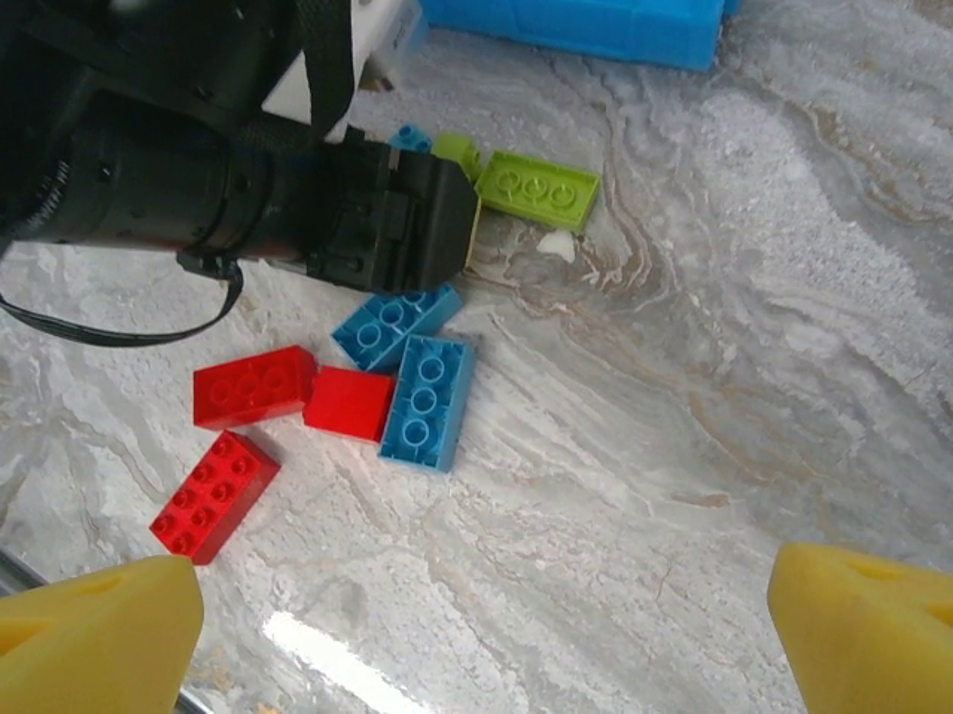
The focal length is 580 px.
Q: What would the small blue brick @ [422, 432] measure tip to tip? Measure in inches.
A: 2.5
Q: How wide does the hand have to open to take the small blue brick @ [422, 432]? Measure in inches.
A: 1.4
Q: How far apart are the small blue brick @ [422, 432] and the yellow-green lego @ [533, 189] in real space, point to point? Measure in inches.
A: 5.7
